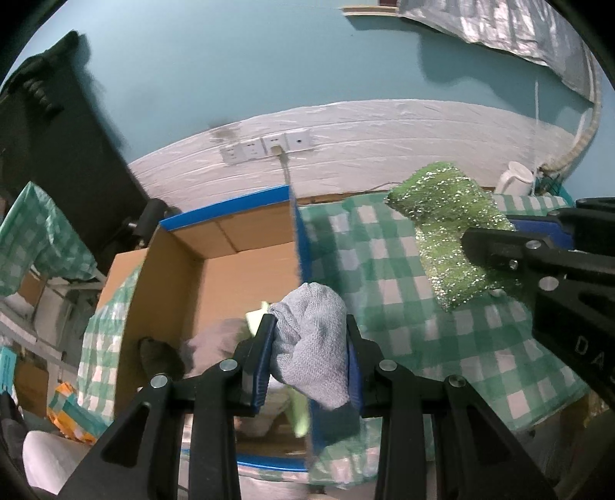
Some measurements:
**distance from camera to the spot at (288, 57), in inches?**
19.4

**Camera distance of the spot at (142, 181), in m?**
0.874

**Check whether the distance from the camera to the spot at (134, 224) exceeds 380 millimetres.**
yes

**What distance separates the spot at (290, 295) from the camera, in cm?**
11.5

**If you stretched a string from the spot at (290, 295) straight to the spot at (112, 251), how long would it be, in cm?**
103.6

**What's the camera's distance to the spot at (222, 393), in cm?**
6.2

